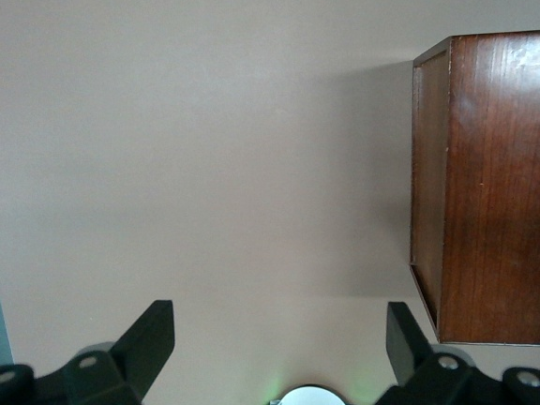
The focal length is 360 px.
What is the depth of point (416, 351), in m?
0.116
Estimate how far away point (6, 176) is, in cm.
68.7
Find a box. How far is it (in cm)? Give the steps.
Location: (517, 190)
Endpoints: (504, 34), (504, 341)
Apparent size = 341 - 34 = 307 px
Actual size ~ 33.5 cm
Depth = focal length * actual size / apparent size = 360 * 33.5 / 307 = 39.3 cm
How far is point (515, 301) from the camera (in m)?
0.403
